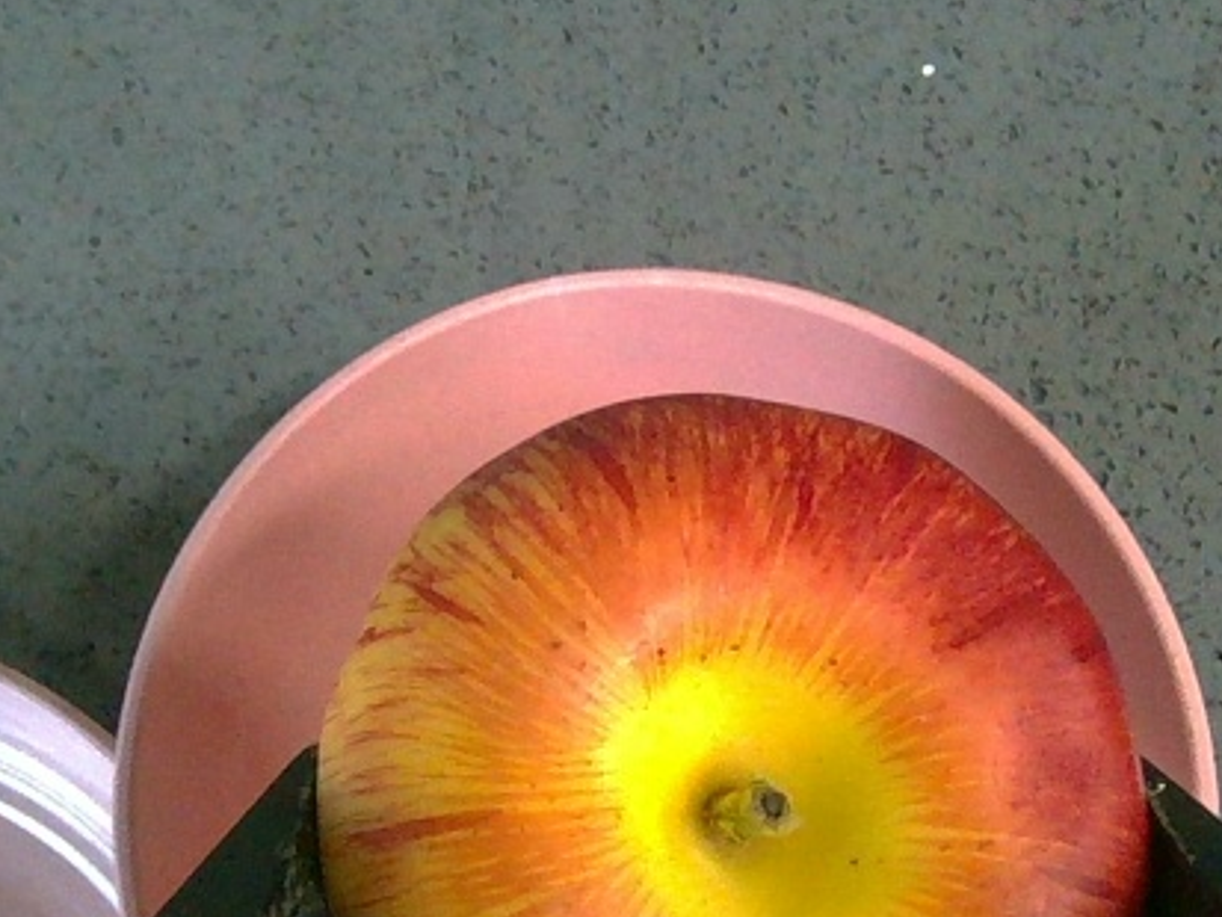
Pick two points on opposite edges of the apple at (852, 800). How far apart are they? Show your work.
Physical span ≈ 5.8 cm
Edges: (321, 800), (1140, 800)
Span in pixels = 1140 - 321 = 819 px
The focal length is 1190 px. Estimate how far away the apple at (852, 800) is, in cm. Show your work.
Distance from the camera = focal length · physical span / span in pixels = 1190 · 5.8 / 819 = 8.4 cm
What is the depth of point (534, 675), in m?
0.082
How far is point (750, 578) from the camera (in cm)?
8.5
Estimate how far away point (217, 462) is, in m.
0.222
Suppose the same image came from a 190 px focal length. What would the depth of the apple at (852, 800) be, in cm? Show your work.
Distance from the camera = focal length · physical span / span in pixels = 190 · 5.8 / 819 = 1.3 cm
